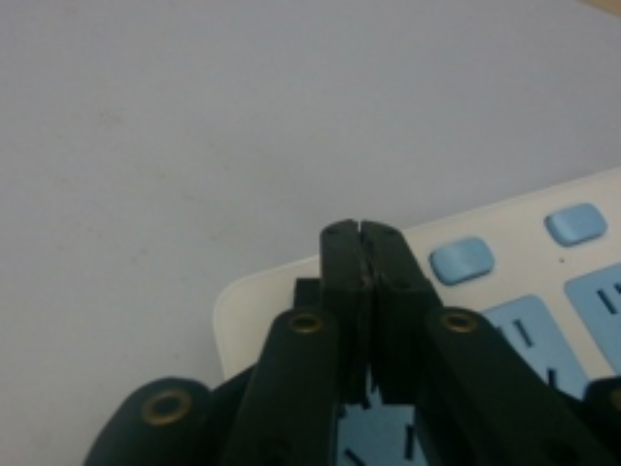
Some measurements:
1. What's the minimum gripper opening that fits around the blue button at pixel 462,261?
1.2 centimeters
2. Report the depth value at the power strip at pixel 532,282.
12.4 centimeters
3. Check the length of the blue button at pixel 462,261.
1.8 centimeters
